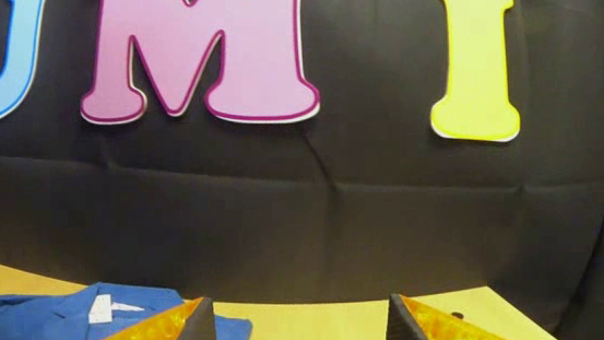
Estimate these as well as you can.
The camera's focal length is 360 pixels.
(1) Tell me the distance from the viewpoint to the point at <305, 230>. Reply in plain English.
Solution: Seen from the camera, the point at <305, 230> lies at a depth of 481 millimeters.
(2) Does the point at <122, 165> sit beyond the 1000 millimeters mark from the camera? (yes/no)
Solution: No.
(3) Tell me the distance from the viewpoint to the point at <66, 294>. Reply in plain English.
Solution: The depth of the point at <66, 294> is 455 millimeters.
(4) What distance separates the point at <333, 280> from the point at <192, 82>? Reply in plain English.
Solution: The distance from the point at <333, 280> to the point at <192, 82> is 378 millimeters.
